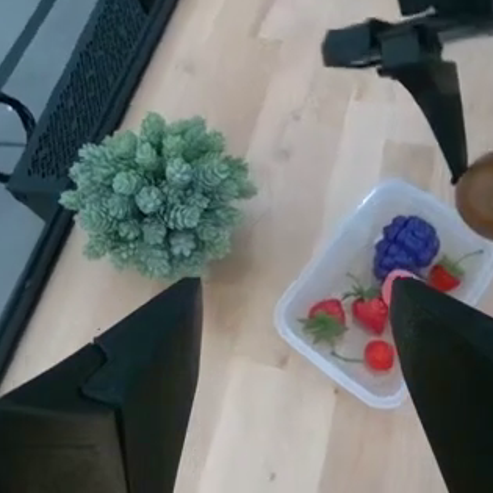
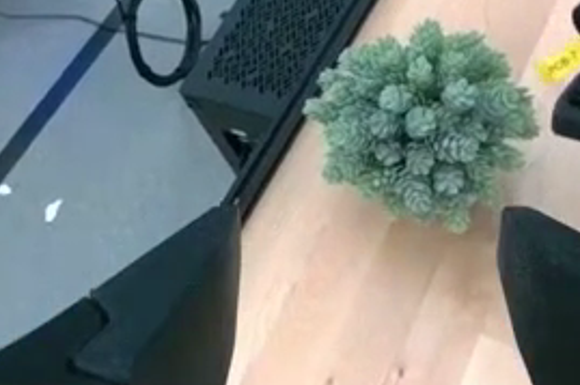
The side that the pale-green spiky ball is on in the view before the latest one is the left.
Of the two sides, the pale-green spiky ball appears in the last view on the right.
